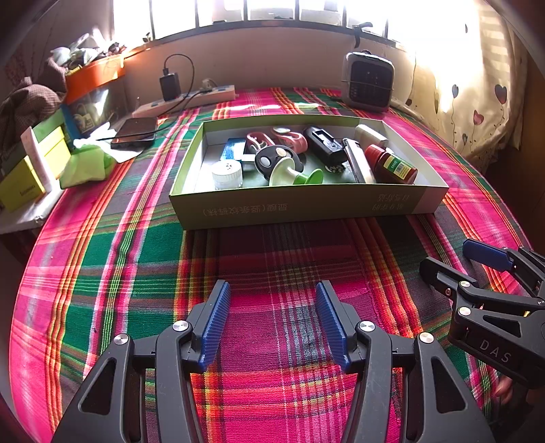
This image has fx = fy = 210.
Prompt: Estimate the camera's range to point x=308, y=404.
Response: 8.2 cm

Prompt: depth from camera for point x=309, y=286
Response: 12.9 cm

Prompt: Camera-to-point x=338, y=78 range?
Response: 47.7 cm

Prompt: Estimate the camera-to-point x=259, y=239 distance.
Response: 15.3 cm

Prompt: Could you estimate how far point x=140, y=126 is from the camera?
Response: 29.4 cm

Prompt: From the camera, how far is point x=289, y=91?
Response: 45.4 cm

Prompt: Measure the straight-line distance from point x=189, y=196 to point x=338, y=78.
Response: 60.6 cm

